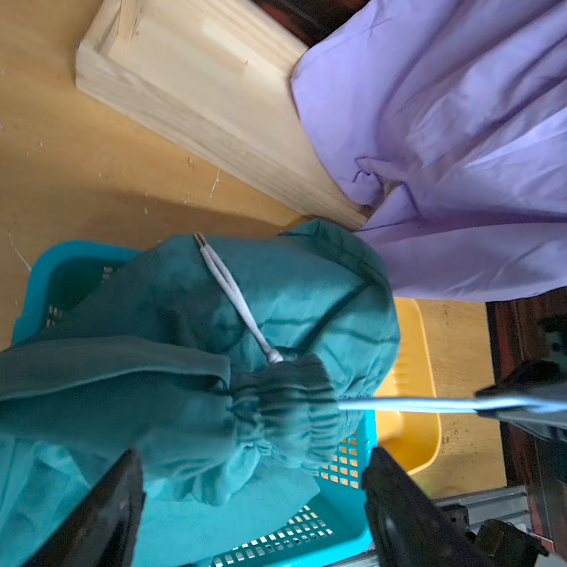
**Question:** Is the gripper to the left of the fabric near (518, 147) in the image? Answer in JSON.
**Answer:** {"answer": true}

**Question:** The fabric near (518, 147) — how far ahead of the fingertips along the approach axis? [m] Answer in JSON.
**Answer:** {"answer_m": 0.289}

